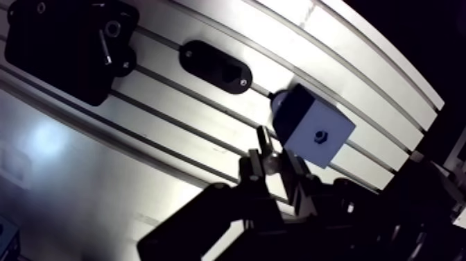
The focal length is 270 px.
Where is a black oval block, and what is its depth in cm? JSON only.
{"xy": [215, 66], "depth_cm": 33.7}
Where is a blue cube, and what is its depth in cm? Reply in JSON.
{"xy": [315, 129], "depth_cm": 31.6}
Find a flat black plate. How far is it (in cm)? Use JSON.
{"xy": [59, 52], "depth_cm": 31.6}
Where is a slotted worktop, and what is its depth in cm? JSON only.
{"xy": [173, 132], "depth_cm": 39.0}
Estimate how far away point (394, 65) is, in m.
0.35
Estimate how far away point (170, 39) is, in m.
0.33
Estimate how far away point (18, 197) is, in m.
0.43
